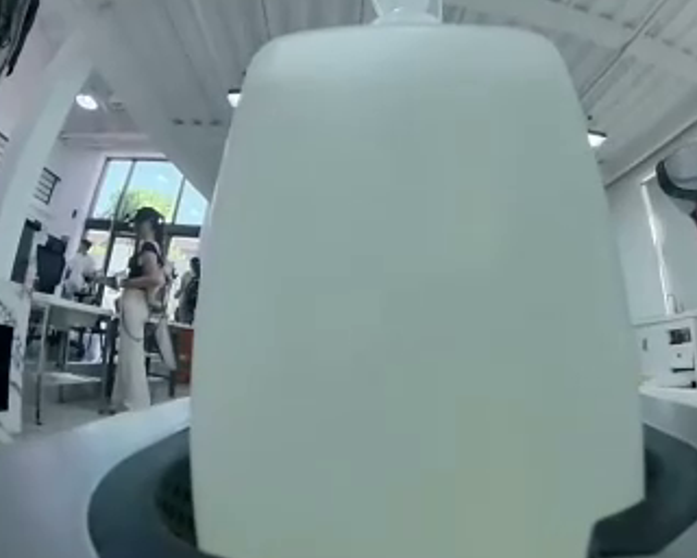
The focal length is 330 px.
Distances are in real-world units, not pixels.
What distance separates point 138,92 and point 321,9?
1968 mm

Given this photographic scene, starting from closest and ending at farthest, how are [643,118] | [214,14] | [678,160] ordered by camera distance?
[678,160] < [214,14] < [643,118]

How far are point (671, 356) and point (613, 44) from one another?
3.016 meters

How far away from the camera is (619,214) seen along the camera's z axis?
345.4 centimetres

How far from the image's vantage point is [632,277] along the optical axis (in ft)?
10.816

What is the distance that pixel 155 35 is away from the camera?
2.177 metres

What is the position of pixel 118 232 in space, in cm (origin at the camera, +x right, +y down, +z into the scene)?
(-519.9, -86.6, 692.3)

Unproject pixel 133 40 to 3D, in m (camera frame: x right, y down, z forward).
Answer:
(-1.935, -1.883, 2.194)

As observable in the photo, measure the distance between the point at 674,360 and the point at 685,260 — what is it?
1.296m

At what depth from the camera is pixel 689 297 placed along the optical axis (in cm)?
257.3

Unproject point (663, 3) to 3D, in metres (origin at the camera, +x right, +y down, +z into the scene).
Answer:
(2.135, -1.890, 1.109)

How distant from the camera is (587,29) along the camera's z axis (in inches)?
58.16

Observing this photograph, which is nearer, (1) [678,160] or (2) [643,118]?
(1) [678,160]

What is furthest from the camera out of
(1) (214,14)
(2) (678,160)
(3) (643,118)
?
(3) (643,118)

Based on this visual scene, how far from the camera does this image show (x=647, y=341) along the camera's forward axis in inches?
104.93

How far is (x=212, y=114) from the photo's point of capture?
3266 mm

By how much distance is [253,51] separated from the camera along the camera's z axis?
235.5 cm

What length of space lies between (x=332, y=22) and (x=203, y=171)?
3.032 metres

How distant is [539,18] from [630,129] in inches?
88.32

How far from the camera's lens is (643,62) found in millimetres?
1697

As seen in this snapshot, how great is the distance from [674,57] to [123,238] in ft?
31.332
